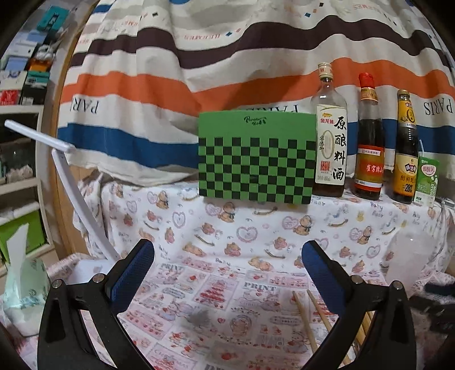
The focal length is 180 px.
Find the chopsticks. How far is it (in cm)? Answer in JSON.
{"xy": [304, 322], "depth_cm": 16.8}
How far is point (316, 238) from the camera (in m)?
0.26
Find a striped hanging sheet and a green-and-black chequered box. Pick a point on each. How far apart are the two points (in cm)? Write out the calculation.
Striped hanging sheet: pixel (199, 71), depth ≈ 29.4 cm
Green-and-black chequered box: pixel (257, 159), depth ≈ 23.8 cm
Difference across the image ≈ 22.2 cm
Depth difference = 29.4 − 23.8 = 5.6 cm
Distance = √(difference across the image² + depth difference²) = √(22.2² + 5.6²) = 22.9 cm
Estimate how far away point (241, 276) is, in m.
0.28
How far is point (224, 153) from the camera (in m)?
0.25
